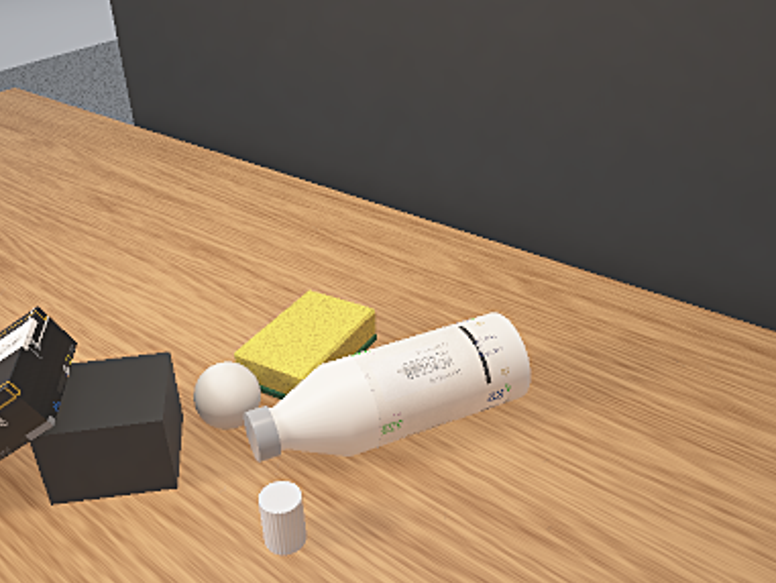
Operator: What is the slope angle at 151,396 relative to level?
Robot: Approx. 0°.
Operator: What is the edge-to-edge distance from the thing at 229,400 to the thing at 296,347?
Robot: Approx. 11 mm.
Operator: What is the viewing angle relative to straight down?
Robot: Approx. 58°.
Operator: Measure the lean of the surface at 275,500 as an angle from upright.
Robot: Approx. 89°.
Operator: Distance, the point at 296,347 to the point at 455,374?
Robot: Approx. 119 mm.
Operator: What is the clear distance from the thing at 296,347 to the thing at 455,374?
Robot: Approx. 13 mm.
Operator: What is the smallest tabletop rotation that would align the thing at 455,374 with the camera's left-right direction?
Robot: Approx. 26°.
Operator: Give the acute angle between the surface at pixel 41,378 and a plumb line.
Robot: Approx. 30°.
